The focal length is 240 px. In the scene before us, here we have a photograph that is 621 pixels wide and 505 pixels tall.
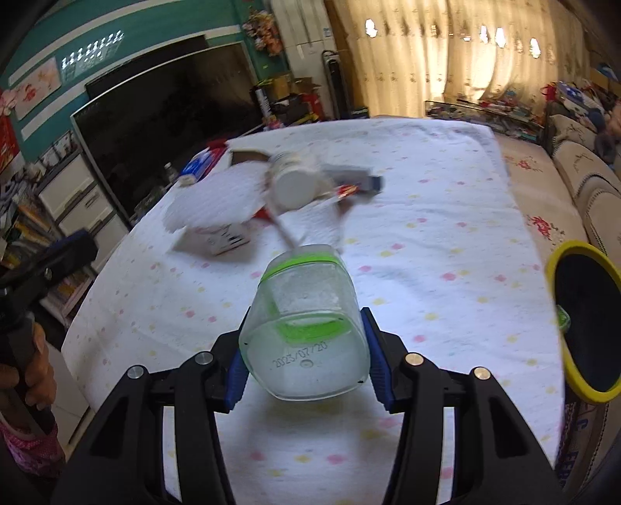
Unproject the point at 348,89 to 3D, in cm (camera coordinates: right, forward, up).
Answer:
(42.1, 204.0, 171.7)

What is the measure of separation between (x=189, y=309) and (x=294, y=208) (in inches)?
5.79

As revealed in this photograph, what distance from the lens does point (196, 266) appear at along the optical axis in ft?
0.810

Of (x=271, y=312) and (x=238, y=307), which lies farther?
(x=238, y=307)

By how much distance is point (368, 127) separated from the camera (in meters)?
0.366

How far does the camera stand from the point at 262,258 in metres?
0.229

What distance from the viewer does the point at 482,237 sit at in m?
0.180

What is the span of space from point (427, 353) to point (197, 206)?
0.773ft

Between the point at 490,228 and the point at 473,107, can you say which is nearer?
the point at 490,228

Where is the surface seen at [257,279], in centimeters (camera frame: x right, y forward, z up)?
(-4.5, 21.1, -2.3)

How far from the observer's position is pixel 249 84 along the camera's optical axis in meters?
1.627

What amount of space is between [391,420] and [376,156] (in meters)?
0.324

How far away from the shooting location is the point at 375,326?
0.095 meters

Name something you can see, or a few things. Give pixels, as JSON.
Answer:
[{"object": "black bin", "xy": [586, 326]}]

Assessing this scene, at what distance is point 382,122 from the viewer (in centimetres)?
35.9

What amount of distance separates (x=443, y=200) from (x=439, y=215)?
1.06 inches

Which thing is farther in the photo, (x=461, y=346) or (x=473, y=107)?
(x=473, y=107)

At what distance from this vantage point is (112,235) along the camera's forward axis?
3.250ft
